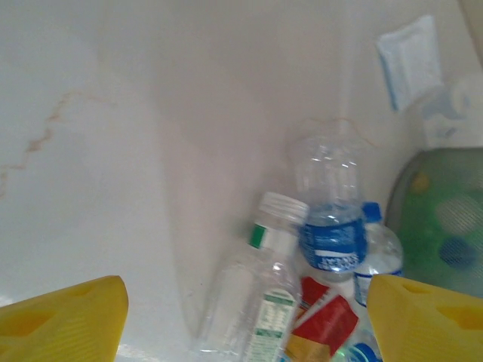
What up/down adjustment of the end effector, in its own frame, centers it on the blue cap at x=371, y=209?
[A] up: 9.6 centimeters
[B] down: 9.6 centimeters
B
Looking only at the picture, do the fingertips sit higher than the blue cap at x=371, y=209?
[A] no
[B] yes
A
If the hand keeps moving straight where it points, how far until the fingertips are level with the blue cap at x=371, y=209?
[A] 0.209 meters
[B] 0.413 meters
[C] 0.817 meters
A
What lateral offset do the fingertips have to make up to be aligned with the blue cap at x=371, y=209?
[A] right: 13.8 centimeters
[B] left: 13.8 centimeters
A
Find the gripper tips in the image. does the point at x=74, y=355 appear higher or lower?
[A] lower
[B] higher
A
